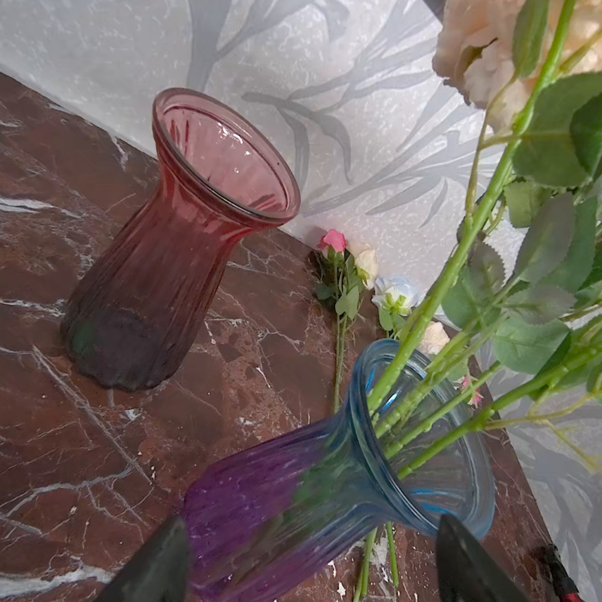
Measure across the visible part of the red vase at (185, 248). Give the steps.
Real size ≈ 22.0 cm
Edges: (126, 388), (242, 118)
Size in the image = √((242 − 126)² + (388 − 118)²) = 294 px
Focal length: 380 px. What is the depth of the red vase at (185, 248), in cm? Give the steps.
Depth = focal length × real size / size in the image = 380 × 22.0 / 294 = 28.4 cm
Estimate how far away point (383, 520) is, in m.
0.183
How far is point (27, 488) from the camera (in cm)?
25.8
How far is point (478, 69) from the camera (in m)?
0.178
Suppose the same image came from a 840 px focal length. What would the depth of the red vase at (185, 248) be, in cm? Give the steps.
Depth = focal length × real size / size in the image = 840 × 22.0 / 294 = 62.9 cm
